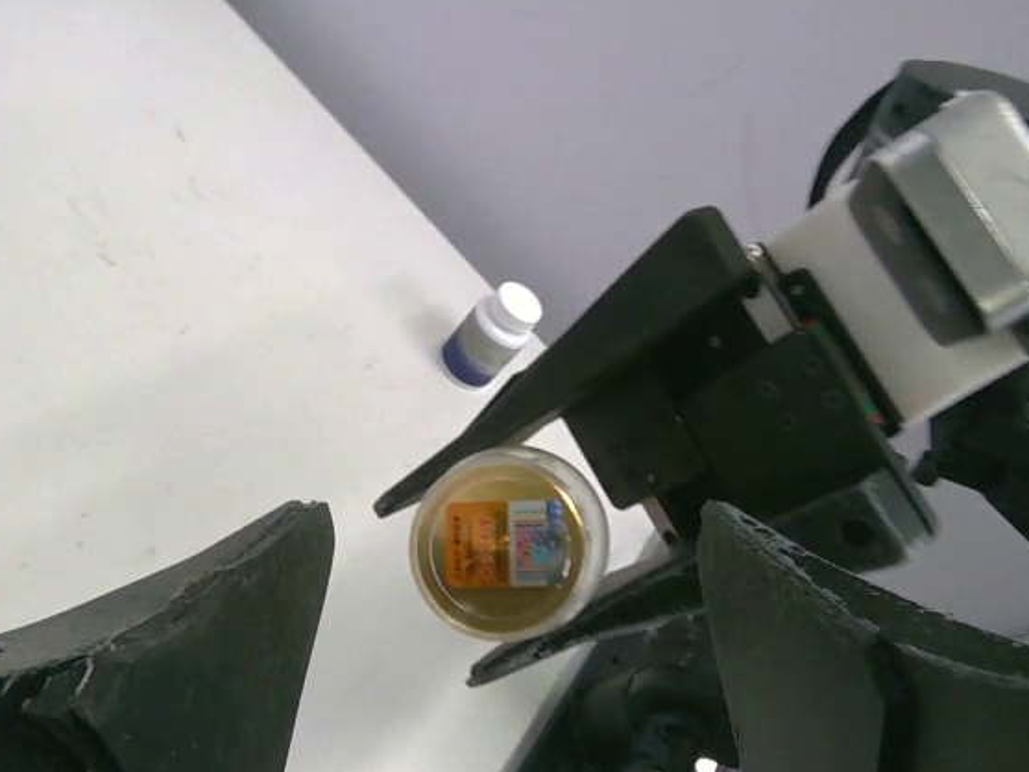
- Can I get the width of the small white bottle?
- I'd put it at 4.7 cm.
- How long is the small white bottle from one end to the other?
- 9.2 cm.
